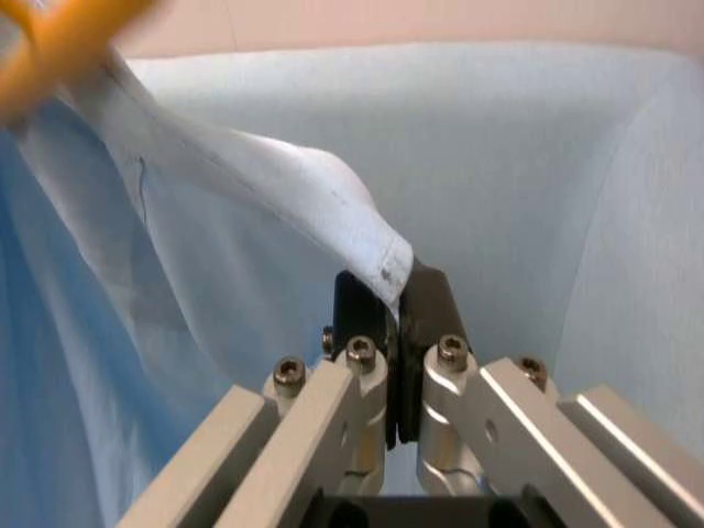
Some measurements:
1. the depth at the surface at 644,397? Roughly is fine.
311 millimetres.
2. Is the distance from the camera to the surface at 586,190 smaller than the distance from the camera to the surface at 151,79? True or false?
True.
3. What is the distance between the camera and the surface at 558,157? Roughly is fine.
428 millimetres.
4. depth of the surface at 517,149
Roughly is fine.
445 millimetres.
